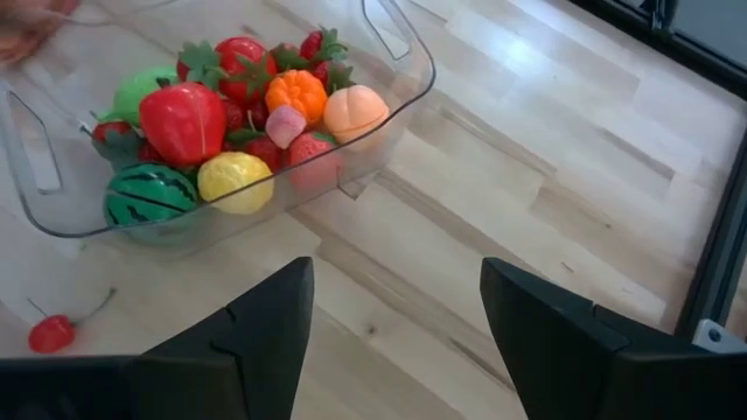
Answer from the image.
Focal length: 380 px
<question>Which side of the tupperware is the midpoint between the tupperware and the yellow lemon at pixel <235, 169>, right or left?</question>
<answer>right</answer>
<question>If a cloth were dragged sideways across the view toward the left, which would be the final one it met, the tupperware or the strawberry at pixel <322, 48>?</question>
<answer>the tupperware</answer>
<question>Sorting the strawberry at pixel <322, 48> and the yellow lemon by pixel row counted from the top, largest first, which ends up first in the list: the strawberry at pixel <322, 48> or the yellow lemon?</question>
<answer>the yellow lemon</answer>
